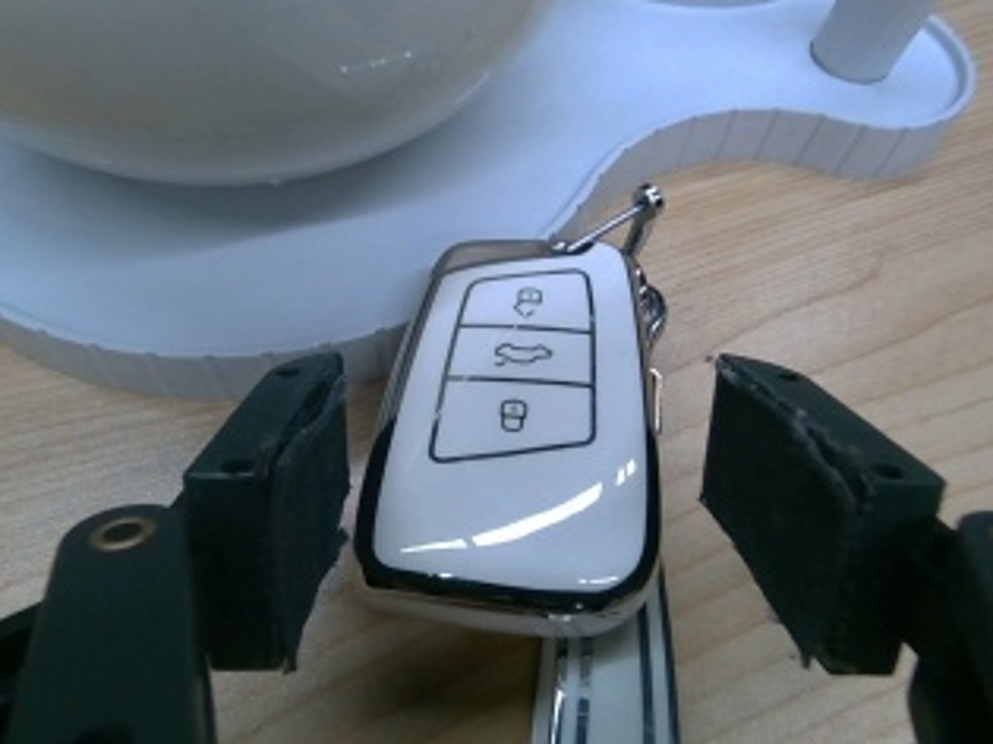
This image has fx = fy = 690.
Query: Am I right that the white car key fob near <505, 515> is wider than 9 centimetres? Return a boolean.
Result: false
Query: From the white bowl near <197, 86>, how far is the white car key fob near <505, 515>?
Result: 6.9 centimetres
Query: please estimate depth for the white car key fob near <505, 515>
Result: 8.9 centimetres
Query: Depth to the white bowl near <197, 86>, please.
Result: 8.9 centimetres
